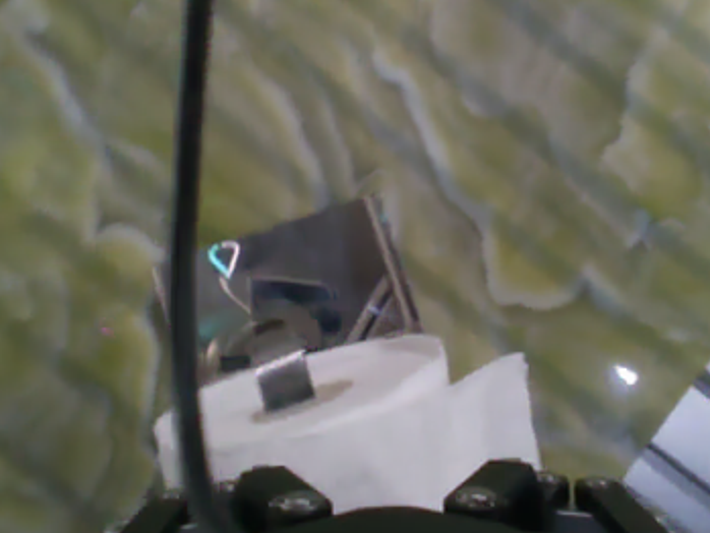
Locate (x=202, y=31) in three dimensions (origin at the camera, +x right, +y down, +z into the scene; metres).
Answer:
(-0.066, -0.101, 0.397)

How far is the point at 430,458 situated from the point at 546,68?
0.200m

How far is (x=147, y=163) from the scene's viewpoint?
396 millimetres

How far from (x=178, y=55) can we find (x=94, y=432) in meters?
0.163

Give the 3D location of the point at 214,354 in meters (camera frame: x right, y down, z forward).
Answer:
(-0.059, 0.037, 0.392)

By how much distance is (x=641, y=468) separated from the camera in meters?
0.407

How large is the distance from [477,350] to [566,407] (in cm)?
4.7

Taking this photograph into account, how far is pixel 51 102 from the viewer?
0.394 m

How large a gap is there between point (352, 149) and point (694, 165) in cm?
15.4

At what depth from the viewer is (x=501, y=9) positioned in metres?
0.401

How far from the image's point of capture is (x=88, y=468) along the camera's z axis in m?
0.396

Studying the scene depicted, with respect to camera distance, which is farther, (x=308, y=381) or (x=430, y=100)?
(x=430, y=100)

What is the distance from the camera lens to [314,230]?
1.302ft

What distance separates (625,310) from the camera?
0.405 m

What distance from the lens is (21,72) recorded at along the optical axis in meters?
0.394

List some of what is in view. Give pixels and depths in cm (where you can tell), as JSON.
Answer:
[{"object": "toilet paper", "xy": [357, 403], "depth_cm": 27.9}, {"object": "black cable", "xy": [190, 169]}, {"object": "holder plate", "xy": [298, 279], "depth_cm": 39.7}]
